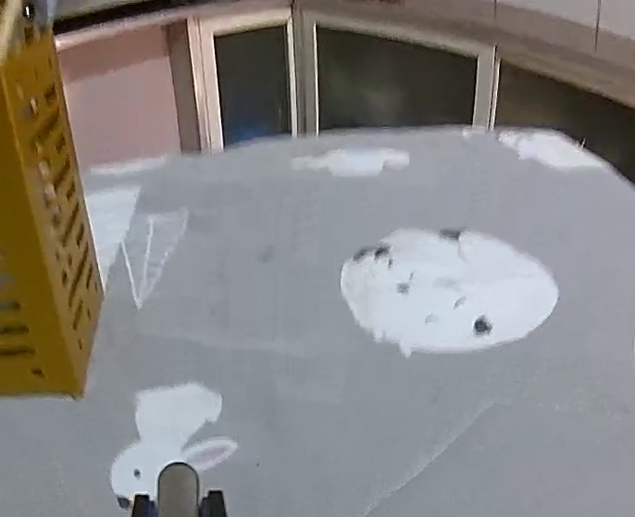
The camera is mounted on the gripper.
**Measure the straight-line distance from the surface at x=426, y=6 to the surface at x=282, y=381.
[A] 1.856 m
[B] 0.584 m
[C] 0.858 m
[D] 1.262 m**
D

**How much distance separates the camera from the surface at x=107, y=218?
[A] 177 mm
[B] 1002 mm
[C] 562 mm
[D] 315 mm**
D

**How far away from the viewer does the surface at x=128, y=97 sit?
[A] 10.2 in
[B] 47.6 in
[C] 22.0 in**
B

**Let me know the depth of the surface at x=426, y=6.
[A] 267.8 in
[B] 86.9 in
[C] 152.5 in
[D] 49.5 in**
D

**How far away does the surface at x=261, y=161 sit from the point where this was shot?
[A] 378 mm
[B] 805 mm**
A

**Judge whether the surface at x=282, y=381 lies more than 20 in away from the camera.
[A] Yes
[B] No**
B

